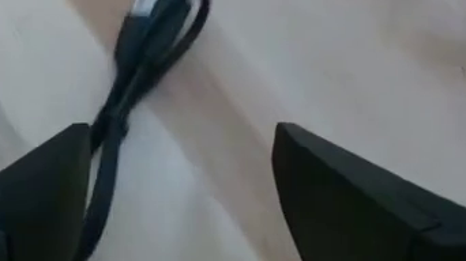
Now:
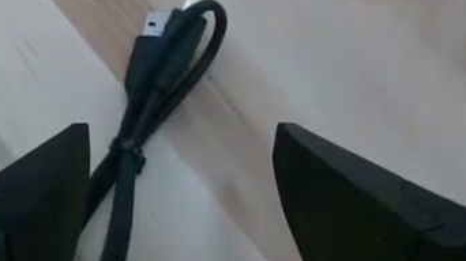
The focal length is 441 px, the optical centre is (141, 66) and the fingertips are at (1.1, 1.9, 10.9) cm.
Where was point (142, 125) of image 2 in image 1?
[129, 95]
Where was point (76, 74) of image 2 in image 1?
[68, 43]
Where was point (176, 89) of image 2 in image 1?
[162, 63]
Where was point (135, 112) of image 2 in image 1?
[123, 83]
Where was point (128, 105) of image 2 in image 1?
[117, 76]
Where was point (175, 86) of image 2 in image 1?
[161, 60]
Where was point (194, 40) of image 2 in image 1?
[180, 20]
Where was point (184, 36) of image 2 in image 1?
[173, 12]
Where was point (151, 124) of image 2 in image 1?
[138, 94]
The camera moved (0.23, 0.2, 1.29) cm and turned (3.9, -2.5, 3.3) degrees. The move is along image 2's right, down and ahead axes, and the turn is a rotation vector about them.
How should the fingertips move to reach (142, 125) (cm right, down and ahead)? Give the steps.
Same point in image 1: (129, 95)
Lens distortion: small
Without the rotation = (129, 95) rotated by (-3.9, 2.5, -3.3) degrees = (151, 125)
Disparity in x = 151 - 142 = 9 px, too small to triangulate
Estimated depth: about 14.5 cm
Right of the camera = (x - centre x) * depth / focal length = (142 - 141) * 14.5 / 441 = 0.0 cm
Down from the camera = (y - centre y) * depth / focal length = (125 - 66) * 14.5 / 441 = 1.9 cm
From the fingertips = (right, down, depth) - fingertips = (0.0, 1.9, 14.5) - (1.1, 1.9, 10.9) = (-1.1, 0.0, 3.6) cm
Would the fingertips close on that exact spot? no
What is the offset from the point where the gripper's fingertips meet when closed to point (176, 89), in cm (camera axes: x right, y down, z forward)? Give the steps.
Same point in image 1: (162, 63)
Lens distortion: small
Without the rotation = (162, 63) rotated by (-3.9, 2.5, -3.3) degrees = (182, 91)
Disparity in x = 182 - 176 = 6 px, too small to triangulate
Estimated depth: about 15.4 cm
Right of the camera = (x - centre x) * depth / focal length = (176 - 141) * 15.4 / 441 = 1.2 cm
Down from the camera = (y - centre y) * depth / focal length = (89 - 66) * 15.4 / 441 = 0.8 cm
From the fingertips = (right, down, depth) - fingertips = (1.2, 0.8, 15.4) - (1.1, 1.9, 10.9) = (0.1, -1.1, 4.5) cm
Would the fingertips close on that exact spot? no
